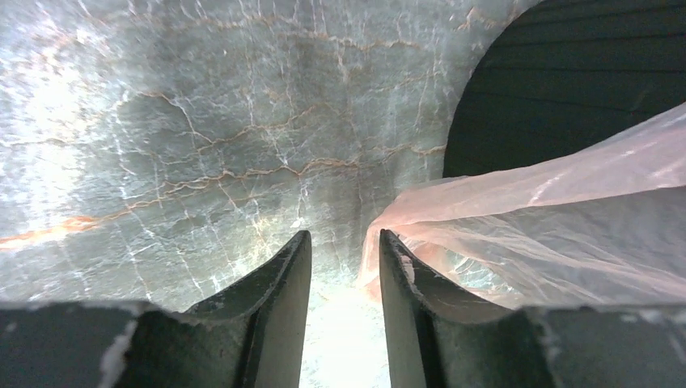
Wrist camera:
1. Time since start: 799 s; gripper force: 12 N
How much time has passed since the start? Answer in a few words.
799 s
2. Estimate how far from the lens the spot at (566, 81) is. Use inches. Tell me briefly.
The spot at (566, 81) sits about 5.9 in away.
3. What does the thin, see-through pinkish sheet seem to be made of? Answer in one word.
Plastic
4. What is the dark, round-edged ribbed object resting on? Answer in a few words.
A grey marble-look surface
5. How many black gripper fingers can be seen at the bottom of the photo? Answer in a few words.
Two fingers
